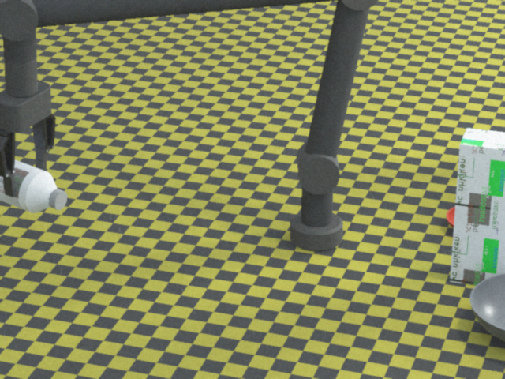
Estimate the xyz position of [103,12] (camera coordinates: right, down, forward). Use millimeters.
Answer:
(-214, -255, 2182)

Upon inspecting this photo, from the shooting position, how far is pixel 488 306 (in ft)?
7.152

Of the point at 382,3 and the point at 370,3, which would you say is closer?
the point at 370,3

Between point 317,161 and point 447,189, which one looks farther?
point 447,189

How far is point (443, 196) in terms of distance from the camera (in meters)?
2.538

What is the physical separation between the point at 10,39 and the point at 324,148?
498mm

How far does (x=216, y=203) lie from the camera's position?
2.510 m

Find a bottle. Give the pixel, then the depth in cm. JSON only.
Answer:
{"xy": [34, 189], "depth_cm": 230.9}

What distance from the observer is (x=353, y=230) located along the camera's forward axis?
7.963 feet

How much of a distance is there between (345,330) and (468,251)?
0.777 ft

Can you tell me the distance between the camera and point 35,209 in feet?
7.634

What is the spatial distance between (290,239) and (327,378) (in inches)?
15.25

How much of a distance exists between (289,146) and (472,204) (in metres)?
0.571

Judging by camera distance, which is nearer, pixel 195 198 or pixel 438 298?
pixel 438 298

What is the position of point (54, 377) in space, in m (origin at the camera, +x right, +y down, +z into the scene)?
(-0.267, 0.254, 2.041)

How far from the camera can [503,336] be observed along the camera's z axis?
2.080 metres

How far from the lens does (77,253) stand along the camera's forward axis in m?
2.352

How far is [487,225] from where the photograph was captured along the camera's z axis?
87.40 inches
